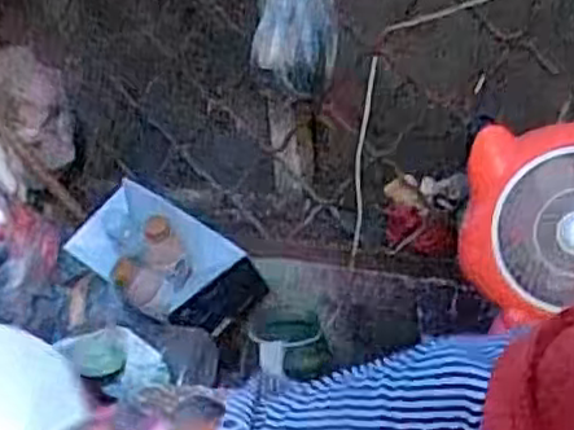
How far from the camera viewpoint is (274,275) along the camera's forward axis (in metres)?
1.377

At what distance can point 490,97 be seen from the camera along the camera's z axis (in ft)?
3.898

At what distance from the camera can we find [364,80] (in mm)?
1260

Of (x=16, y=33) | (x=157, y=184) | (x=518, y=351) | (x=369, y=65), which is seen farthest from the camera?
(x=16, y=33)

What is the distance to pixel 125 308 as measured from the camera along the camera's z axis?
1.348 meters

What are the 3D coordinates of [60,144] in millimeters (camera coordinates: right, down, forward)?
(-440, -136, 1652)

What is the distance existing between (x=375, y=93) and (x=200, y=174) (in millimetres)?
486

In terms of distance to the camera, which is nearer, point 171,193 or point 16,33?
point 171,193

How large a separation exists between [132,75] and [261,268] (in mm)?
496

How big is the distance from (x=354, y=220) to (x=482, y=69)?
319 millimetres

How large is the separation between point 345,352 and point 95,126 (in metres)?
0.671

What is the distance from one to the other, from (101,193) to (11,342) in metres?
1.070

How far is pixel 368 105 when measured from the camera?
48.46 inches

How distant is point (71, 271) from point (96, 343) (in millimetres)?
210

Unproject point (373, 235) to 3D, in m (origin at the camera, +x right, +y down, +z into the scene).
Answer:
(0.138, 0.032, 1.333)

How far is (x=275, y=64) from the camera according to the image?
1285 millimetres

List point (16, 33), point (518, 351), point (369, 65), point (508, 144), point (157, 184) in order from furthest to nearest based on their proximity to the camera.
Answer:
point (16, 33) → point (157, 184) → point (369, 65) → point (508, 144) → point (518, 351)

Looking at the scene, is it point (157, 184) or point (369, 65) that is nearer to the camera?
point (369, 65)

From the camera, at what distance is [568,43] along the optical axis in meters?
1.143

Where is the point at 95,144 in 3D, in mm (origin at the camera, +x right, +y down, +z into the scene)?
(-377, -138, 1673)

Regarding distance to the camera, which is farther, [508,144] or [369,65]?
[369,65]

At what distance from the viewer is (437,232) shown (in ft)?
4.146

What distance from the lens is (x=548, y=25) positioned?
1.117 metres
